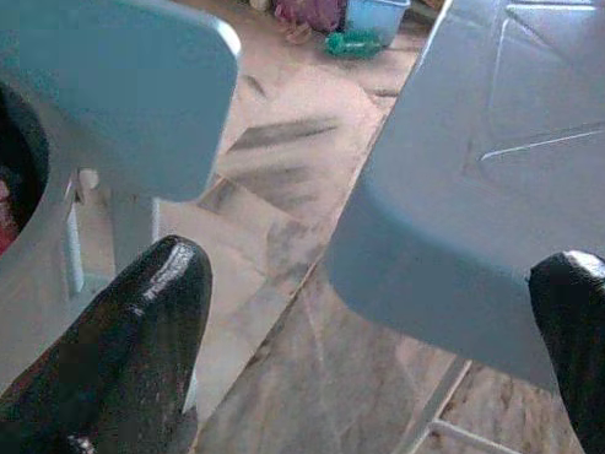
Q1. The spot at (x=470, y=425) closer than 140 cm to the lens?
A1. yes

Q2. Determine the distance from the spot at (x=161, y=75) to the spot at (x=444, y=223). Answer in centimeters.
A2. about 36.7 cm

Q3. How far off is the spot at (x=444, y=223) from whoever took this picture? Answer in centimeters.
A3. about 12.7 cm

Q4. dist the spot at (x=372, y=423) to the spot at (x=59, y=172)? Answer in centimeters.
A4. about 73.1 cm

Q5. Checking: how far is the spot at (x=34, y=33) from my camera right now? Answer in centimeters.
A5. about 41.6 cm

Q6. In three-dimensional space, how far apart are the spot at (x=216, y=79) and the spot at (x=470, y=425)? Answer in centimeters.
A6. about 79.6 cm

